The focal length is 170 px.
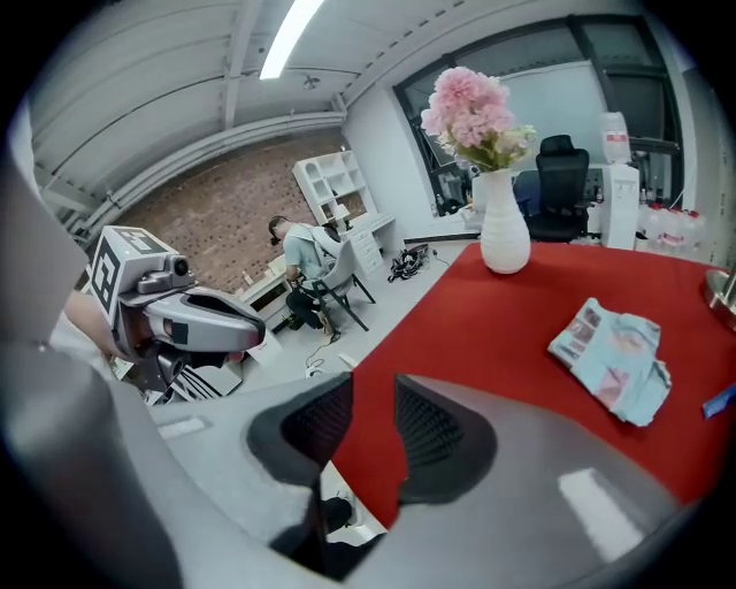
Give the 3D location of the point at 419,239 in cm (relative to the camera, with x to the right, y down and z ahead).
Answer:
(84.4, -89.0, 294.4)

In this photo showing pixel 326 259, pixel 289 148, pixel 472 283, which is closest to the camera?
pixel 472 283

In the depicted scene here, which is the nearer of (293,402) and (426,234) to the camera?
(293,402)

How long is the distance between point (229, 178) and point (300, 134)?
1.311 meters

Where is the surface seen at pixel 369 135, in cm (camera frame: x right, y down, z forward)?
(-2.6, -248.4, 224.0)

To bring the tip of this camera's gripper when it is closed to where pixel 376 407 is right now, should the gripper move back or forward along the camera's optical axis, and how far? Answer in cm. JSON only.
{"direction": "forward", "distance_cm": 10.0}

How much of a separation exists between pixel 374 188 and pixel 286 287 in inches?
86.88

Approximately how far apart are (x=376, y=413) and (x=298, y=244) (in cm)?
137.2

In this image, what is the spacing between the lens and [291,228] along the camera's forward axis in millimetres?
1346

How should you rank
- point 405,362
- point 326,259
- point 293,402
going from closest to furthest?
point 293,402, point 405,362, point 326,259

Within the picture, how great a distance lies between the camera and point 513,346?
191 mm

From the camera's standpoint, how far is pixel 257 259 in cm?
207.9

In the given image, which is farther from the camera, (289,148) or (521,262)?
(289,148)

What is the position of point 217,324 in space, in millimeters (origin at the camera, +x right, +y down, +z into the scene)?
(-122, 28, 110)

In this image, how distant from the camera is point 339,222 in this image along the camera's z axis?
2378 mm

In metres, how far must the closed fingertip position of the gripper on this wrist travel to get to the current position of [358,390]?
0.167

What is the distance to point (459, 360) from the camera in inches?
8.48

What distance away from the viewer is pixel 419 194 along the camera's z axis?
8.038ft

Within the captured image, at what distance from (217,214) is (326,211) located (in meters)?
1.506

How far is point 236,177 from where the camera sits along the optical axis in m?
1.704

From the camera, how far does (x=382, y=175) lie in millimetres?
2578

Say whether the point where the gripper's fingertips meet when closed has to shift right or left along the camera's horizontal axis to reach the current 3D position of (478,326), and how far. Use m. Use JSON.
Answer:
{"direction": "right", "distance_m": 0.177}

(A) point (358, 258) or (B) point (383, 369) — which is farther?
(A) point (358, 258)

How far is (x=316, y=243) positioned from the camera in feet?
4.353

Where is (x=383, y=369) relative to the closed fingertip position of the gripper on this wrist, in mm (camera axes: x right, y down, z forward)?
(26, 71, 150)

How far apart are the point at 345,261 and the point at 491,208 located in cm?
119.2

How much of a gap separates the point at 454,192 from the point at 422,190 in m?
0.558
